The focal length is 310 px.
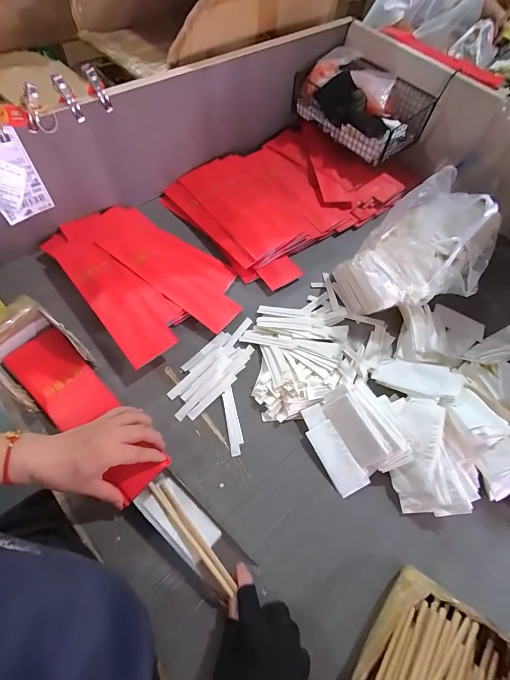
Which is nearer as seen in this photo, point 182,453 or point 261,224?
point 182,453

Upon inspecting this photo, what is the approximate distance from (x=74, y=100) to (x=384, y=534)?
0.747m

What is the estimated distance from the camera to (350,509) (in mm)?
425

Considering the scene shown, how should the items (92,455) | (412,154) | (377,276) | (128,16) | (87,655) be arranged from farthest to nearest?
1. (128,16)
2. (412,154)
3. (377,276)
4. (92,455)
5. (87,655)

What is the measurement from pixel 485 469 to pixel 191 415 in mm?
409

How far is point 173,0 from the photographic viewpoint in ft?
2.780

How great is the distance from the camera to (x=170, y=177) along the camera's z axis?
658 mm

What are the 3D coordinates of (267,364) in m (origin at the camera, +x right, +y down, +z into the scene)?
(0.019, 0.038, 0.496)

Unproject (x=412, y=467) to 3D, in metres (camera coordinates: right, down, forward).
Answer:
(0.213, 0.172, 0.425)

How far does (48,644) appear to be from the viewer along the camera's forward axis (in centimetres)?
19.5

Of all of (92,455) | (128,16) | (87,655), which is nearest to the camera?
(87,655)

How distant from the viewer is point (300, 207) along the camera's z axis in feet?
2.062

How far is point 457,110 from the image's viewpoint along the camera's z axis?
2.084 ft

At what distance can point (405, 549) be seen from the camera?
1.349 feet

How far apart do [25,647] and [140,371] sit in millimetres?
332

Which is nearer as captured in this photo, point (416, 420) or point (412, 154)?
point (416, 420)

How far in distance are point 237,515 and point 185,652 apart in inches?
5.61

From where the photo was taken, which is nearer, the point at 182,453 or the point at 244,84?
the point at 182,453

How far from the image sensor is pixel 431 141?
685mm

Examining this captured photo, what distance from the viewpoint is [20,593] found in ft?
0.678

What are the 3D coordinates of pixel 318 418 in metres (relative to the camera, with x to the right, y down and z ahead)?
(0.093, 0.115, 0.460)

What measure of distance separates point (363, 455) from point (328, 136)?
2.286 feet

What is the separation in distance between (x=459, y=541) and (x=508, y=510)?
84mm
